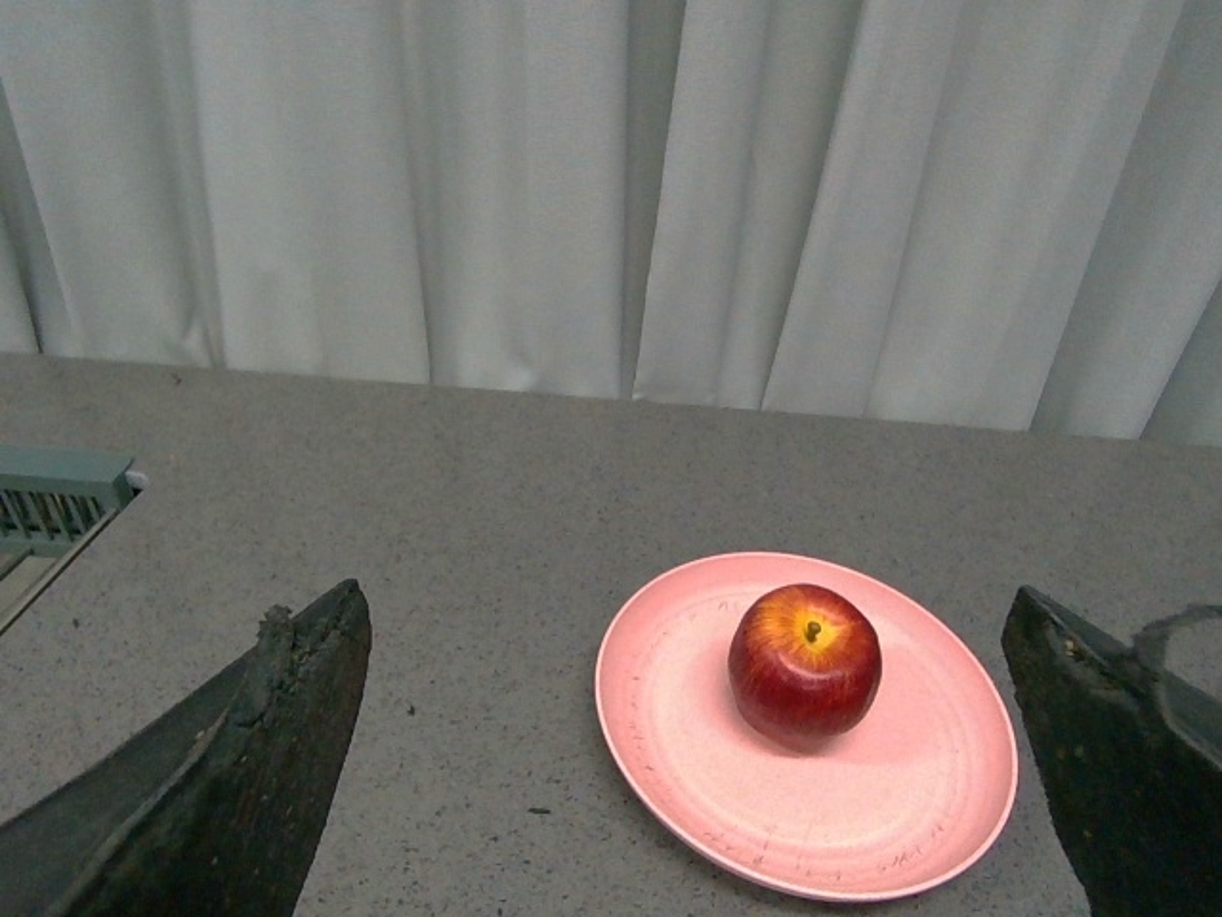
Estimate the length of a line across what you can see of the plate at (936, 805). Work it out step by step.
Physical size ≈ 22.2 cm
Edge pixels: (609, 629), (1003, 826)
Size in the image = √((1003 − 609)² + (826 − 629)²) = 441 px
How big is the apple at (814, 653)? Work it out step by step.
Physical size ≈ 8.2 cm
Edge pixels: (747, 721), (858, 610)
Size in the image = √((858 − 747)² + (721 − 610)²) = 157 px
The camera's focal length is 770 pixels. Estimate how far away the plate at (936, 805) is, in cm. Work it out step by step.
Depth = focal length × physical size ÷ size in the image = 770 × 22.2 ÷ 441 = 38.8 cm
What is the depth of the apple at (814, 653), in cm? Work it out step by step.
Depth = focal length × physical size ÷ size in the image = 770 × 8.2 ÷ 157 = 40.2 cm
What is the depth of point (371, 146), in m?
0.637
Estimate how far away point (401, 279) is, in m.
0.704
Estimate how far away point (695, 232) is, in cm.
65.4
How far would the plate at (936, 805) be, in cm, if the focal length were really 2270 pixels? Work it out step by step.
Depth = focal length × physical size ÷ size in the image = 2270 × 22.2 ÷ 441 = 114.3 cm
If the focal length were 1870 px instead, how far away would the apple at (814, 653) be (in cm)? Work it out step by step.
Depth = focal length × physical size ÷ size in the image = 1870 × 8.2 ÷ 157 = 97.7 cm
